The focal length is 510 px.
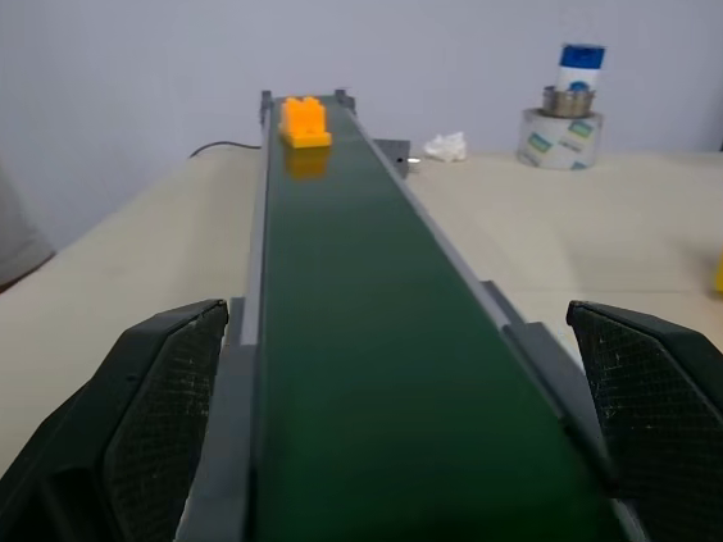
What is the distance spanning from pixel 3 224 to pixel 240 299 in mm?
604

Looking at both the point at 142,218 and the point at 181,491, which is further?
the point at 142,218

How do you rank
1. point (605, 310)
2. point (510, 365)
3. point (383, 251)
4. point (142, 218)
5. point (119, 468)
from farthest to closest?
point (142, 218) > point (383, 251) > point (510, 365) > point (605, 310) > point (119, 468)

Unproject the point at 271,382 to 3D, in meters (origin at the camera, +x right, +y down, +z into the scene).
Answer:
(-0.023, 0.029, 0.129)

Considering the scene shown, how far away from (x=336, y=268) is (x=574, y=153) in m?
0.49

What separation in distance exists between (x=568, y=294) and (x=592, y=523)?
25.8 centimetres

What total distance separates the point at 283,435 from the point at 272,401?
1.2 centimetres

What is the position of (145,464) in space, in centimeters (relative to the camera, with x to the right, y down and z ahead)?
(-2.8, 2.5, 6.5)

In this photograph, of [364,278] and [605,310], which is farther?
[364,278]

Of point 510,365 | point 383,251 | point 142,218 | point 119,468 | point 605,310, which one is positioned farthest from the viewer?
point 142,218

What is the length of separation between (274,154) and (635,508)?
0.33 metres

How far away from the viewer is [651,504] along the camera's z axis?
7.7cm

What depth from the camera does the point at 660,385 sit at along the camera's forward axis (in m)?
0.07

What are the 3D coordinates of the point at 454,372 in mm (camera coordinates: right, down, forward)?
(25, 27, 135)

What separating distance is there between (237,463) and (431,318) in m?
0.08

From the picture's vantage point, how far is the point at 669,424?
0.07 m

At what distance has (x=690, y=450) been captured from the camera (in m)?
0.07

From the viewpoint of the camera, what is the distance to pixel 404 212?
0.828 feet

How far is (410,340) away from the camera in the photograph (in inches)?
5.91

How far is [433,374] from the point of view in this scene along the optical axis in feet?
0.44

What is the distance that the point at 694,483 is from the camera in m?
0.07

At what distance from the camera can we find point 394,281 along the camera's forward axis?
0.605 ft
